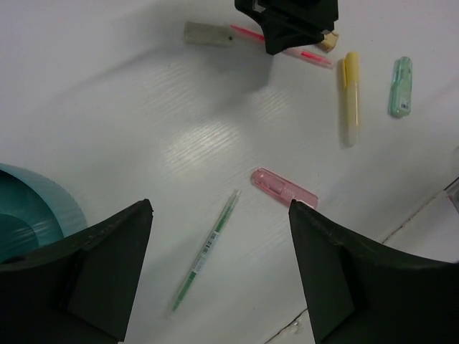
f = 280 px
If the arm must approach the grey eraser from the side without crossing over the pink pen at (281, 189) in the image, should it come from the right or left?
Left.

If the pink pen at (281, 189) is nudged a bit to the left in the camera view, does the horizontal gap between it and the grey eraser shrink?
Yes.

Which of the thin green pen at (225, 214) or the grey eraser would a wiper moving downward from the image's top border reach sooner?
The grey eraser.

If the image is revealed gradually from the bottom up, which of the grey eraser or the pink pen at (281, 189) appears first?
The pink pen.

